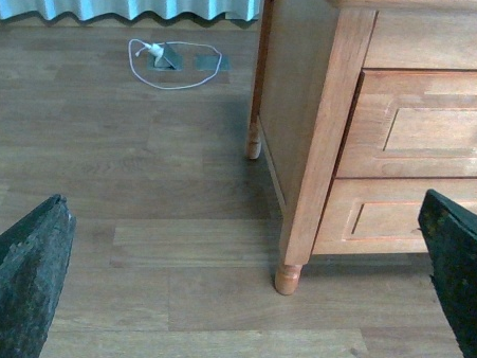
The side-to-side move that centers the gripper on the top drawer at x=419, y=40 is 22 cm right.
Along the tool axis, the top drawer at x=419, y=40 sits beyond the tool tip by 34 cm.
